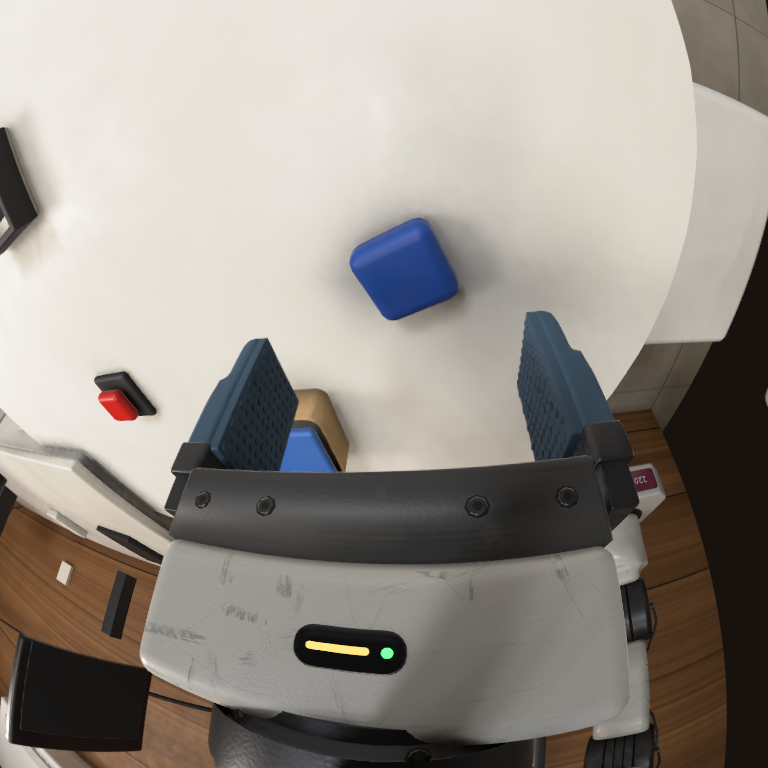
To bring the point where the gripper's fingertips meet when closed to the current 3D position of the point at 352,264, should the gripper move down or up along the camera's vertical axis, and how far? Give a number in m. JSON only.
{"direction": "up", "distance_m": 0.055}

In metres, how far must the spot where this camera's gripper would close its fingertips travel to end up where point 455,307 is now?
0.10

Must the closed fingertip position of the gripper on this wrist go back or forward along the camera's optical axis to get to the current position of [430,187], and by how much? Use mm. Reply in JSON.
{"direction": "forward", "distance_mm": 30}

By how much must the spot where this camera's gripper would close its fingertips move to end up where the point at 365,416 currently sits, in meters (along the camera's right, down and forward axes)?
(-0.022, 0.038, 0.172)

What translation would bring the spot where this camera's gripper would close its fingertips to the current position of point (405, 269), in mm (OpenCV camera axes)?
(6, -52, 43)

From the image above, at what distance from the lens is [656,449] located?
1202 millimetres

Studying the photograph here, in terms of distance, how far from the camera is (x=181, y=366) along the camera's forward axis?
0.27m

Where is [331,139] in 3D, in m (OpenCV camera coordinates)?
(-0.027, -0.126, 0.144)

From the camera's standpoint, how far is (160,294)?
0.22m

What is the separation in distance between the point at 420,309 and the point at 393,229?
1.91 inches

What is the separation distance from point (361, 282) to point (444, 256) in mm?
48

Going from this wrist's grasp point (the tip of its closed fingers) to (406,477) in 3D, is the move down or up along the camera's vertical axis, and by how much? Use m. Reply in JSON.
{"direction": "down", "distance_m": 0.027}

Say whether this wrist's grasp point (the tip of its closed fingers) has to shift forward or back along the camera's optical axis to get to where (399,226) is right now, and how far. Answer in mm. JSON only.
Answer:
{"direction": "forward", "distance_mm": 37}

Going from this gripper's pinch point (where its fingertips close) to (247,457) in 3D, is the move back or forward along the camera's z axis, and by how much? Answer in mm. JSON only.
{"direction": "back", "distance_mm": 27}

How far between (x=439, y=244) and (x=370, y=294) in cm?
4.8

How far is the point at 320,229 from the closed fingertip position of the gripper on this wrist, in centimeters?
10.5

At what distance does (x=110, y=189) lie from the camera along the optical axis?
0.15 m

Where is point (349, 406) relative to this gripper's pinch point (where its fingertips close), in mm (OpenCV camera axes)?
(-35, 28, 163)

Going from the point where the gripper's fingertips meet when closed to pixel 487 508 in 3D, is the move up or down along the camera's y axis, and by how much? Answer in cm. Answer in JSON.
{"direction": "down", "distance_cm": 3.2}

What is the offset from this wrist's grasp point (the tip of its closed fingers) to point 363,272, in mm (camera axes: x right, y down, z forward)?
(-16, -51, 46)
